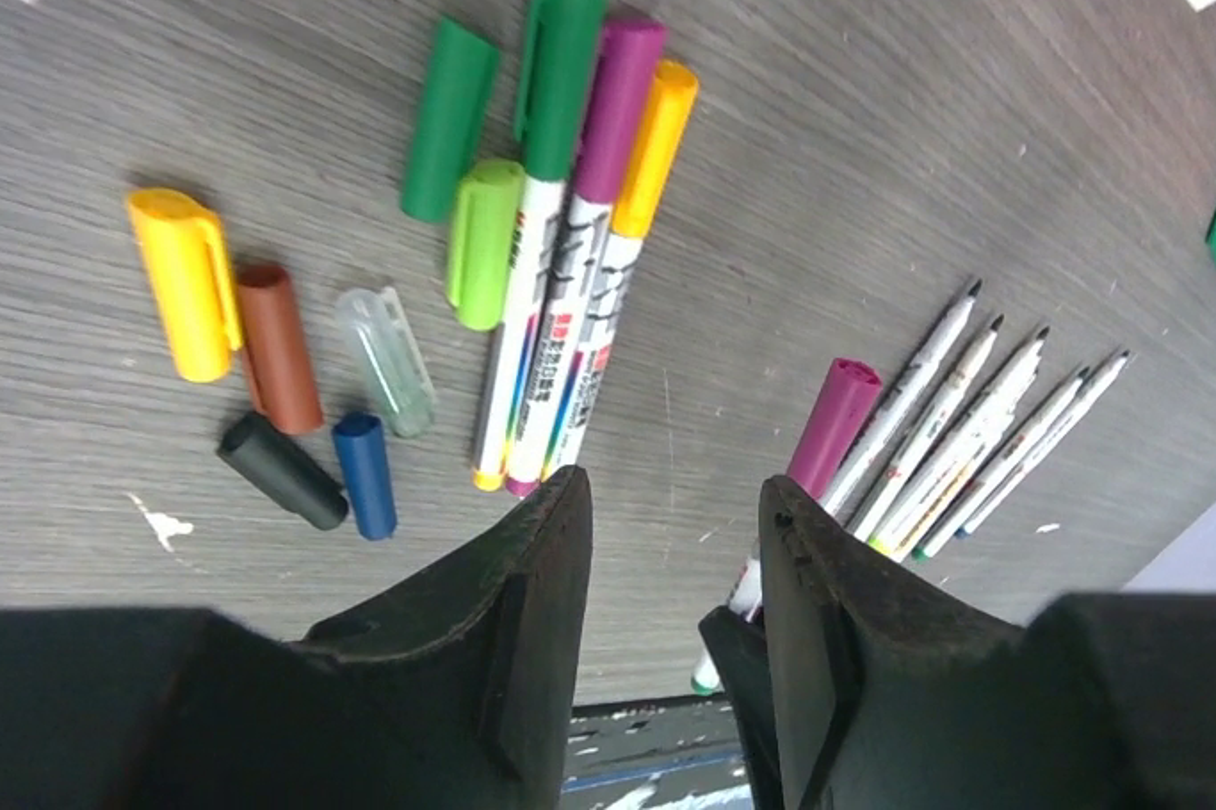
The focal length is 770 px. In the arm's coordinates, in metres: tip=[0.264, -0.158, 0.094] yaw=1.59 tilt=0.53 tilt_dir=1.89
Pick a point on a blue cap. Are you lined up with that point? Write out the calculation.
Blue cap: at (355, 431)
Spot straight below the gripper: (540, 299)
Offset right in the image ≈ -0.052 m
Offset up in the image ≈ -0.024 m
Image right, in the arm's axes = (cos(yaw), sin(yaw)) = (cos(1.59), sin(1.59)) = (-0.019, 1.000)
Image up, in the arm's axes = (-sin(yaw), cos(yaw)) = (-1.000, -0.019)
Move = offset right × image right + offset up × image up = -0.052 × (-0.019, 1.000) + (-0.024) × (-1.000, -0.019) = (0.025, -0.052) m
New position = tip + move = (0.264, -0.158) + (0.025, -0.052) = (0.289, -0.210) m
Distance to move = √(0.025² + (-0.052)²) = 0.058 m
Lined up (within 0.02 m)? 0.058 ≥ 0.02, so no
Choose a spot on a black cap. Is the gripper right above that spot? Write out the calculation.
Black cap: at (266, 458)
Spot straight below the gripper: (540, 299)
Offset right in the image ≈ -0.073 m
Offset up in the image ≈ -0.025 m
Image right, in the arm's axes = (cos(yaw), sin(yaw)) = (cos(1.59), sin(1.59)) = (-0.019, 1.000)
Image up, in the arm's axes = (-sin(yaw), cos(yaw)) = (-1.000, -0.019)
Move = offset right × image right + offset up × image up = -0.073 × (-0.019, 1.000) + (-0.025) × (-1.000, -0.019) = (0.026, -0.073) m
New position = tip + move = (0.264, -0.158) + (0.026, -0.073) = (0.290, -0.231) m
Distance to move = √(0.026² + (-0.073)²) = 0.077 m
Lined up (within 0.02 m)? 0.077 ≥ 0.02, so no
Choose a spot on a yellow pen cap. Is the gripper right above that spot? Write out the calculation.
Yellow pen cap: at (177, 230)
Spot straight below the gripper: (540, 299)
Offset right in the image ≈ -0.068 m
Offset up in the image ≈ 0.039 m
Image right, in the arm's axes = (cos(yaw), sin(yaw)) = (cos(1.59), sin(1.59)) = (-0.019, 1.000)
Image up, in the arm's axes = (-sin(yaw), cos(yaw)) = (-1.000, -0.019)
Move = offset right × image right + offset up × image up = -0.068 × (-0.019, 1.000) + 0.039 × (-1.000, -0.019) = (-0.038, -0.069) m
New position = tip + move = (0.264, -0.158) + (-0.038, -0.069) = (0.226, -0.227) m
Distance to move = √((-0.038)² + (-0.069)²) = 0.079 m
Lined up (within 0.02 m)? 0.079 ≥ 0.02, so no
